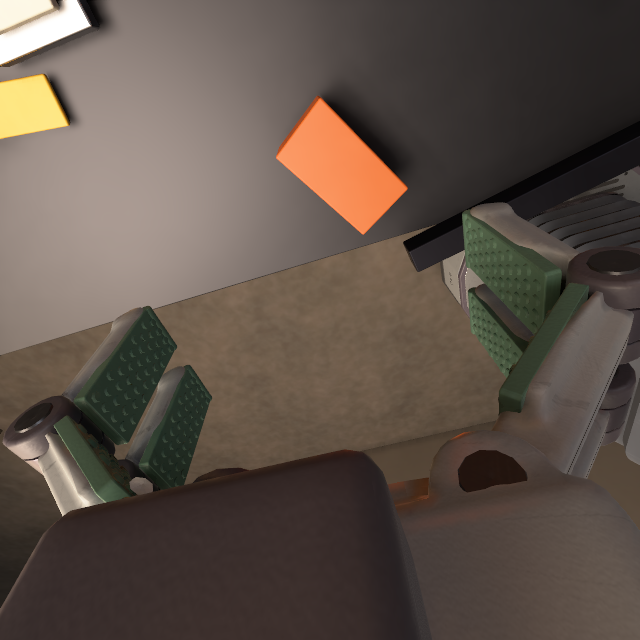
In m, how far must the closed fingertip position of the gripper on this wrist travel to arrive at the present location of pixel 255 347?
1.399

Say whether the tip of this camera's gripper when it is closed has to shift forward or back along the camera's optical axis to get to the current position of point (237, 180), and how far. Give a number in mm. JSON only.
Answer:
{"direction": "forward", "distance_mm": 231}

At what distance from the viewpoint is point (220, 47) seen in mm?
306

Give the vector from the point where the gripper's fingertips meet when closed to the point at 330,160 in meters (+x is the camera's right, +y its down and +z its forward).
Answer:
(0.010, -0.140, 0.178)

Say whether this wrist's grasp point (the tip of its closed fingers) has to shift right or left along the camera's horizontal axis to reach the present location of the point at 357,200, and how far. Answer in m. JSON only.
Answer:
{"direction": "right", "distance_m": 0.036}

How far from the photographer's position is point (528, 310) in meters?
0.090

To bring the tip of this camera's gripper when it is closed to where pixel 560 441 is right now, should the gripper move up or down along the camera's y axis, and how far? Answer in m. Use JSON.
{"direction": "down", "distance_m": 0.019}

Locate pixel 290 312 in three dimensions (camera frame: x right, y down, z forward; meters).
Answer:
(-0.117, -0.030, 1.412)

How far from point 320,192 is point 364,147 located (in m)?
0.054

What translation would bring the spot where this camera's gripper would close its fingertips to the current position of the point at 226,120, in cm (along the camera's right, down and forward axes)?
(-8.8, -18.8, 20.1)

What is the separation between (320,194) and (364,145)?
56 millimetres

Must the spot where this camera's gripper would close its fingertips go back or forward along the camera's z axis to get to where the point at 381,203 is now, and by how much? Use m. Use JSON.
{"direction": "forward", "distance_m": 0.202}

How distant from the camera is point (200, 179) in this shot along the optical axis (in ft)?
1.198

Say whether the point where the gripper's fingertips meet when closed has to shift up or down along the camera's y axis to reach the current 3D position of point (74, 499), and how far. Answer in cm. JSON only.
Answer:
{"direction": "down", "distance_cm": 3.6}

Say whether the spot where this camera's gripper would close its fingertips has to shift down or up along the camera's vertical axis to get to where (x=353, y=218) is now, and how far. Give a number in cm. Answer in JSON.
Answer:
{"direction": "up", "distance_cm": 9.8}

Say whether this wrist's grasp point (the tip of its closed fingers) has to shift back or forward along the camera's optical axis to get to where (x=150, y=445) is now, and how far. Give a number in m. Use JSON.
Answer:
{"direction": "back", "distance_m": 0.021}

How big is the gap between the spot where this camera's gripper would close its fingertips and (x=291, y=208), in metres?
0.279

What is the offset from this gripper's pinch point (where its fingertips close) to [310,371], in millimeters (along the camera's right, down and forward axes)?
(-42, 231, 1458)

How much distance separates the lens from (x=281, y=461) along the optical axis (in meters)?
1.957

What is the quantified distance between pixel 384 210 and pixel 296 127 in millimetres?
108
